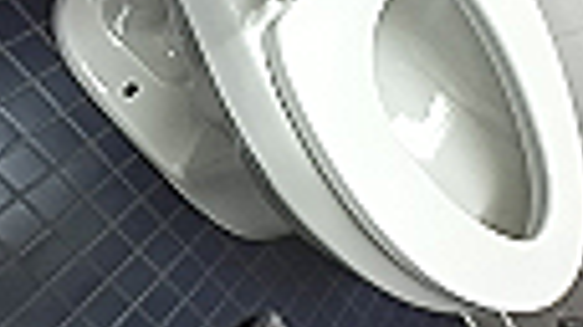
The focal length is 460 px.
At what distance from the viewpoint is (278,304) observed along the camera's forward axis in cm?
79.3

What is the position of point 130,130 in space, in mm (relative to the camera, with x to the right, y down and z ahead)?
(-227, -47, 668)

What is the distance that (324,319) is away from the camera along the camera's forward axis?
0.840 meters

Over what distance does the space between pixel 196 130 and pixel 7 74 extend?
248mm

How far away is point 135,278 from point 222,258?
0.134 m

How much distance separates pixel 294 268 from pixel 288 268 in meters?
0.012

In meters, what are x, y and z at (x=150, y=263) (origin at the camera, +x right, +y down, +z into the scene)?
(-0.203, 0.145, 0.685)

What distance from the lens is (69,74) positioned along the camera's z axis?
652 millimetres

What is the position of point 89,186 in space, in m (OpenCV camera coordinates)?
(-0.276, 0.031, 0.652)

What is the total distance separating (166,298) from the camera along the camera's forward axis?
690 millimetres

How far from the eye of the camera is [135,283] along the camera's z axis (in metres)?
0.670

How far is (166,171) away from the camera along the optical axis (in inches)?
27.42

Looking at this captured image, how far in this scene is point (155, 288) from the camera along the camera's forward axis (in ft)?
2.244

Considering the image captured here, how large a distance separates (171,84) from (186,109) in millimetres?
43

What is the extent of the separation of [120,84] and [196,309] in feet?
1.149

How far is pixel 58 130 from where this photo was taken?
63.9 cm

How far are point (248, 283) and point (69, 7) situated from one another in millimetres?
483

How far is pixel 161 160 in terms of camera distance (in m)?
0.688
